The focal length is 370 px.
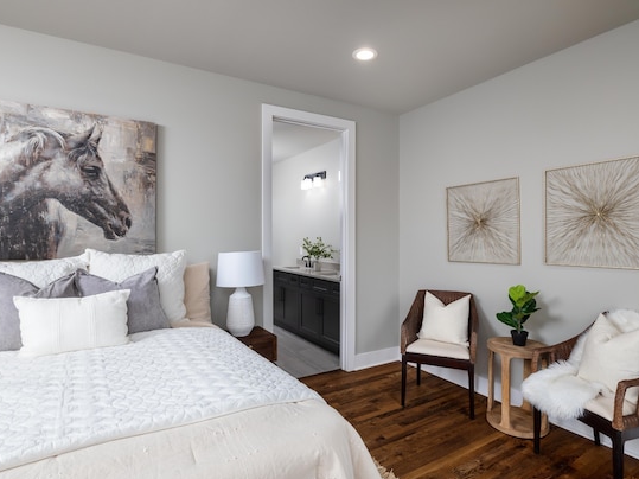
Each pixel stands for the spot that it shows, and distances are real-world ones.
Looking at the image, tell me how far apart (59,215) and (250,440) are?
6.74ft

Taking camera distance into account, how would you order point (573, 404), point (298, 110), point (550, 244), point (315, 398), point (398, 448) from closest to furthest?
point (315, 398), point (573, 404), point (398, 448), point (550, 244), point (298, 110)

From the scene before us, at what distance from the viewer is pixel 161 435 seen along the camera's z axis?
1.04m

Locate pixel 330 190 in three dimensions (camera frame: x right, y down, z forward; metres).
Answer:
(0.14, -0.66, 5.01)

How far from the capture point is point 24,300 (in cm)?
170

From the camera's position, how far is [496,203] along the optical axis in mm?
3117

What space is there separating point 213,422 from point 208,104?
8.13 ft

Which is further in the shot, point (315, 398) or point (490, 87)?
point (490, 87)

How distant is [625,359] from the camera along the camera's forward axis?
2.00 meters

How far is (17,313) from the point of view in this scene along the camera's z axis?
1.74 meters

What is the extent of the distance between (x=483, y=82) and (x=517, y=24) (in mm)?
904

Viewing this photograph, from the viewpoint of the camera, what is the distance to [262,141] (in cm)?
313

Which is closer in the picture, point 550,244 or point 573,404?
point 573,404

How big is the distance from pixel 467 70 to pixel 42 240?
128 inches

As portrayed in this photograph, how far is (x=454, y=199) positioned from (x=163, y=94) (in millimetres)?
2600

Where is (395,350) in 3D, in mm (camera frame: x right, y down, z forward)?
(798, 1174, 3937)

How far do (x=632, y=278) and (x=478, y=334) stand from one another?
1206 mm

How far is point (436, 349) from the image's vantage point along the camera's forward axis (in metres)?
2.86

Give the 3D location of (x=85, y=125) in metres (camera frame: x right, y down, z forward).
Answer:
(-1.55, -0.76, 2.39)

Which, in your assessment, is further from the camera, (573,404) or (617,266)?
(617,266)

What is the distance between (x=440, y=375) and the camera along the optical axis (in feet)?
11.6

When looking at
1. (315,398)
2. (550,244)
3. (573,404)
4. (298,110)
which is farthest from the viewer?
(298,110)

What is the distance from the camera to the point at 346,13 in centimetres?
215
